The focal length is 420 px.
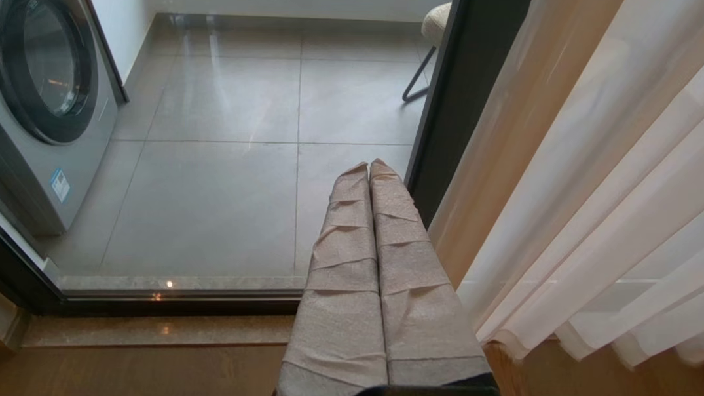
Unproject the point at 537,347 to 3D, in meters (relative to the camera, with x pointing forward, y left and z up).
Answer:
(1.250, -0.543, -0.435)

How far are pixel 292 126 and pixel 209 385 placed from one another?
98.5 centimetres

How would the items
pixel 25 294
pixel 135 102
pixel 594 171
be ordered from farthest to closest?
pixel 135 102 > pixel 25 294 > pixel 594 171

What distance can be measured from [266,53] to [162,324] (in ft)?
4.265

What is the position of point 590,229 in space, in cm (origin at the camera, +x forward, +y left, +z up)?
(67.4, -37.3, -5.0)

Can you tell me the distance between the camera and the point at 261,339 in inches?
45.62

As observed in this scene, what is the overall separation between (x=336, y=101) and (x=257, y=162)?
1.525 ft

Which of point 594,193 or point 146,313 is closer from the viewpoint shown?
point 594,193

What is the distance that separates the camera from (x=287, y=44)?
200.0cm

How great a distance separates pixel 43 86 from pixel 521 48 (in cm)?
119.3

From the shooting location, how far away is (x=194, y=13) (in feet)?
6.308

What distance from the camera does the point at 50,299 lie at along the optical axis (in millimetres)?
1056

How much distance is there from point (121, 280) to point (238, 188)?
465 millimetres

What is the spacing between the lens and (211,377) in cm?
108.3

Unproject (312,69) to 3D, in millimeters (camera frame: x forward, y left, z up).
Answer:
(1909, 174, 577)

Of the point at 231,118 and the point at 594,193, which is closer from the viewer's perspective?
the point at 594,193

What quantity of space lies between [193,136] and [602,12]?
1451mm

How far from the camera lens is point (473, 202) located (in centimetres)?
60.0

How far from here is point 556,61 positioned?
0.441 meters

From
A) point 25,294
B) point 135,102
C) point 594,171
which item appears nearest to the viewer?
point 594,171

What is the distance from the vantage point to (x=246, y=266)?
129.6 centimetres

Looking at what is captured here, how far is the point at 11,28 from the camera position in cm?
95.5

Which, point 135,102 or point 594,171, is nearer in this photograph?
point 594,171
